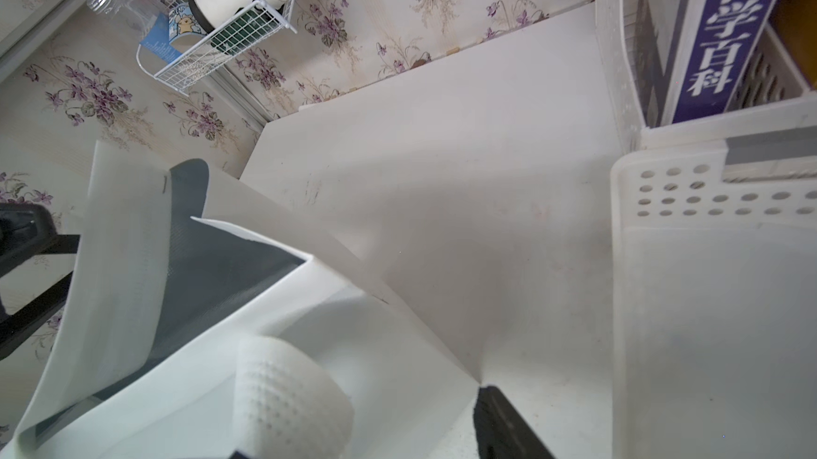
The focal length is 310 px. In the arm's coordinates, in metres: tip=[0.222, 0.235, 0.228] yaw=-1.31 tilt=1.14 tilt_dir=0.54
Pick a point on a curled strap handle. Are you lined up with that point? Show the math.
Curled strap handle: at (292, 396)
Going straight down, the gripper lands at: (387, 402)
Offset right in the picture: about -0.008 m
Offset up in the picture: about -0.002 m
Picture right, in the arm's axes = (cos(yaw), sin(yaw)) = (cos(-1.31), sin(-1.31)) = (0.258, -0.966)
Picture up, in the arm's axes = (-sin(yaw), cos(yaw)) = (0.966, 0.258)
Move = offset right * picture right + offset up * picture up = -0.008 * (0.258, -0.966) + (-0.002) * (0.966, 0.258) = (-0.004, 0.007) m
New position = tip + move = (0.222, 0.235) + (-0.004, 0.007) = (0.218, 0.242) m
Distance to move = sqrt((-0.004)^2 + 0.007^2) = 0.008 m
Lined up (within 0.02 m)? 0.008 < 0.02, so yes
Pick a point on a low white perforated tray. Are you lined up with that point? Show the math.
Low white perforated tray: at (709, 197)
Going straight down, the gripper lands at: (387, 402)
Offset right in the picture: about 0.173 m
Offset up in the picture: about 0.143 m
Picture right, in the arm's axes = (cos(yaw), sin(yaw)) = (cos(-1.31), sin(-1.31)) = (0.258, -0.966)
Picture up, in the arm's axes = (-sin(yaw), cos(yaw)) = (0.966, 0.258)
Move = offset right * picture right + offset up * picture up = 0.173 * (0.258, -0.966) + 0.143 * (0.966, 0.258) = (0.183, -0.130) m
New position = tip + move = (0.222, 0.235) + (0.183, -0.130) = (0.405, 0.105) m
Distance to move = sqrt(0.183^2 + (-0.130)^2) = 0.224 m
Lined up (within 0.02 m)? 0.224 >= 0.02, so no
